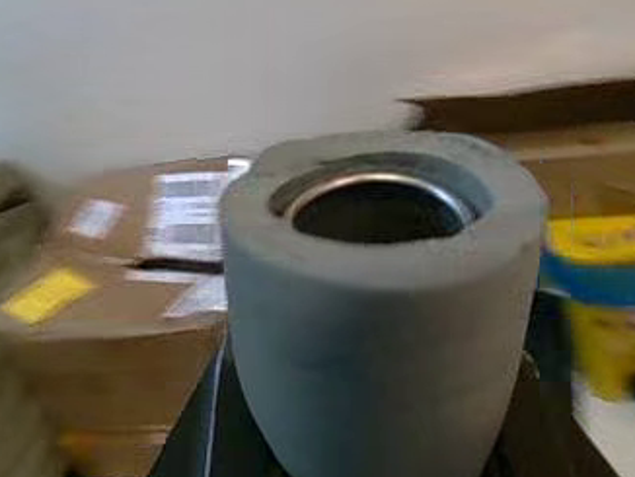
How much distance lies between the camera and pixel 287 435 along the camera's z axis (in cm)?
6.6

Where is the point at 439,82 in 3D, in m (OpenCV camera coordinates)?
(0.147, -0.191, 0.971)

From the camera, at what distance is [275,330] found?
0.061m

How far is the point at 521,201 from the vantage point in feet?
0.218

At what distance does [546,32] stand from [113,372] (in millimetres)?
656

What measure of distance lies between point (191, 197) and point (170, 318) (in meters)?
0.228

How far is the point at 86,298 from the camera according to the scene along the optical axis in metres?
1.002

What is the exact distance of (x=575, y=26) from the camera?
0.898 meters

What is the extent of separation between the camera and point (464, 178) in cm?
7.1

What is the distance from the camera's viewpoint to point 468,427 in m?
0.065

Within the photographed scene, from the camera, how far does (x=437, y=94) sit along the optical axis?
0.978 m

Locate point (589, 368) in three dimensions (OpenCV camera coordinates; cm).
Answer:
(33.9, 16.2, 101.3)

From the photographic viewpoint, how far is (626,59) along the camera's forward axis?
915 mm

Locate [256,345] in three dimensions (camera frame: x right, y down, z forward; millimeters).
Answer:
(-5, 8, 64)

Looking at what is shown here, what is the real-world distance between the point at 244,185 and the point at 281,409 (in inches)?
0.78

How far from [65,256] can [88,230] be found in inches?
2.18

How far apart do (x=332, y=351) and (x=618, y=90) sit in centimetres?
89.0
